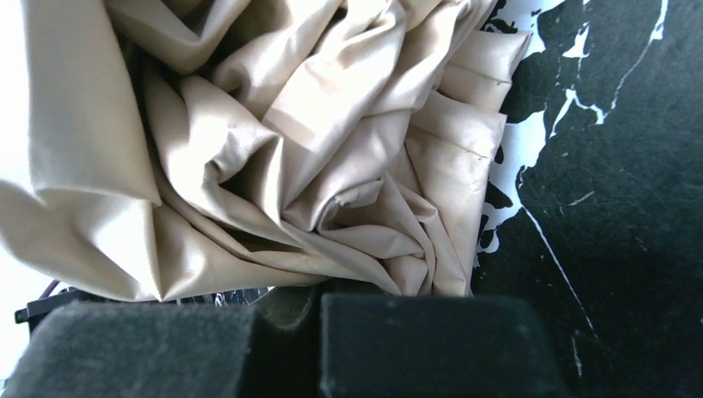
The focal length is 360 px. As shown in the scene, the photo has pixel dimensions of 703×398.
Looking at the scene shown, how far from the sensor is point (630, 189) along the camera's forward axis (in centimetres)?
7.2

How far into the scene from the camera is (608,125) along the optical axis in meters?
0.074

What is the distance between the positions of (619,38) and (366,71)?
0.050 m

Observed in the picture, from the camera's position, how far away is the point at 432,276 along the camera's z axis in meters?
0.096

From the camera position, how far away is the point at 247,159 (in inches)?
2.71

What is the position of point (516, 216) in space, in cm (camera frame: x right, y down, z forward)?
(4.2, 0.4, 9.3)

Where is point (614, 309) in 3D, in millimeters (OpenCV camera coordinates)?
(57, 23, 77)

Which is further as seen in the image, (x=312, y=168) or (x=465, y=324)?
(x=312, y=168)

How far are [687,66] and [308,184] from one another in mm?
73

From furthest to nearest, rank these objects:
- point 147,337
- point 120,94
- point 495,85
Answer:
point 495,85, point 120,94, point 147,337

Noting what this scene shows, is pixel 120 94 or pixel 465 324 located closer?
pixel 465 324

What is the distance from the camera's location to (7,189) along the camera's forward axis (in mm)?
59

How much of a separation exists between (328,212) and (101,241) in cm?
4.5

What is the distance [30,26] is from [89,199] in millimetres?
29

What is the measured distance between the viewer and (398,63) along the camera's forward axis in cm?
7.9

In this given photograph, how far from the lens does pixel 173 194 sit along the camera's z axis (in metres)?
0.072

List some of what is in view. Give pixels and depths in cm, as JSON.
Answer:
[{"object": "bunched fabric", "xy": [315, 141], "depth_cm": 7.2}]

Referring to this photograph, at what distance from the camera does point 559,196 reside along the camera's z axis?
0.083 metres
